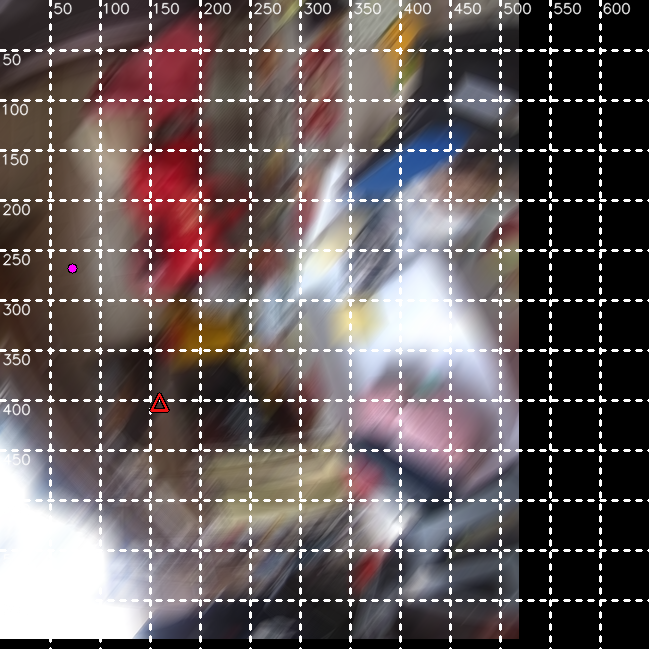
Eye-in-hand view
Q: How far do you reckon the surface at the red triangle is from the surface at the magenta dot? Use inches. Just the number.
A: 26.4
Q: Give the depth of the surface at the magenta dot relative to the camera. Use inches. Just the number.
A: 37.6
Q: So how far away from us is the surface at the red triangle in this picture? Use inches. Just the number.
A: 32.3
